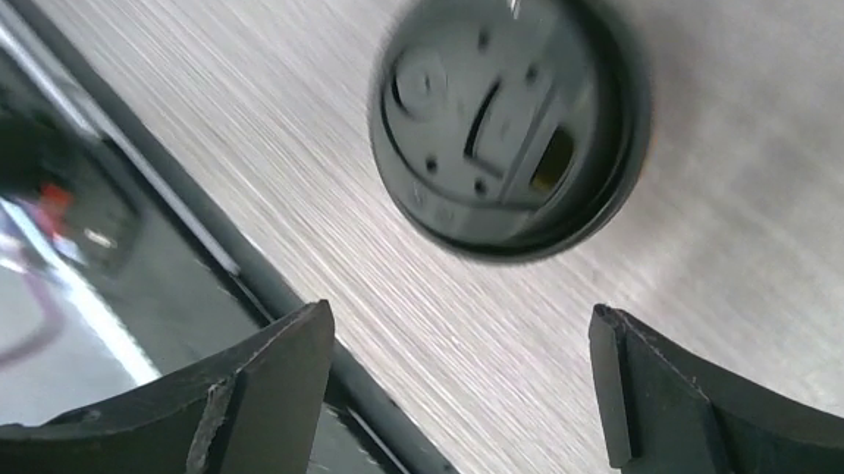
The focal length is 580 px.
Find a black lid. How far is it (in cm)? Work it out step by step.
Pixel: (510, 106)
Edge pixels: (379, 73), (643, 155)
Apparent size = √((643 − 379)² + (155 − 73)²) = 276 px
Actual size ≈ 8.1 cm
Depth = focal length × actual size / apparent size = 580 × 8.1 / 276 = 17.0 cm
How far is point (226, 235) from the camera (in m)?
0.374
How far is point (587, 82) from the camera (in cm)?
14.3
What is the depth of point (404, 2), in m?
0.277
